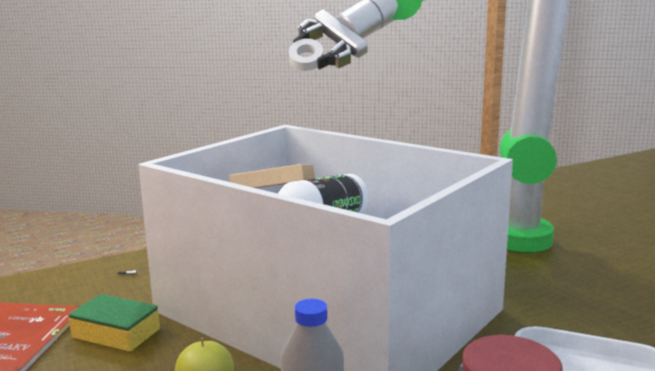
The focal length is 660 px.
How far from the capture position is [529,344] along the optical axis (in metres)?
0.575

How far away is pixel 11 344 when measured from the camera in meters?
0.842

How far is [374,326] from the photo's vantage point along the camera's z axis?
690 millimetres

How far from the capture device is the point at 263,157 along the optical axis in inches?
41.67

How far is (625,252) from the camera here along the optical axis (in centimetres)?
111.9

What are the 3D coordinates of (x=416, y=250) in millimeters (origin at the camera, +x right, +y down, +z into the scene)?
(95, 69, 698)

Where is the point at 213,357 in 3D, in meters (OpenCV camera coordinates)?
(-0.126, 0.190, 0.723)

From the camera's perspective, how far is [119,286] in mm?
1024

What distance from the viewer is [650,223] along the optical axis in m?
1.247

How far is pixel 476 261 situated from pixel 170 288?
415 mm

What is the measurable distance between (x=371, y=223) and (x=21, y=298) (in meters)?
0.620

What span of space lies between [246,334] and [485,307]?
320 millimetres

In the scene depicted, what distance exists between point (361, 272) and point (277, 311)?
0.148 metres

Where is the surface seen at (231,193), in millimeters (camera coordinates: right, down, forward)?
(-114, 10, 777)

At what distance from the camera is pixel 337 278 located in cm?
70.5

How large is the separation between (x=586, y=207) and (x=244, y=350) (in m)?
0.825

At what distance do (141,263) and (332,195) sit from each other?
0.404 metres

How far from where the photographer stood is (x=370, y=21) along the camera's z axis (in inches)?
44.80
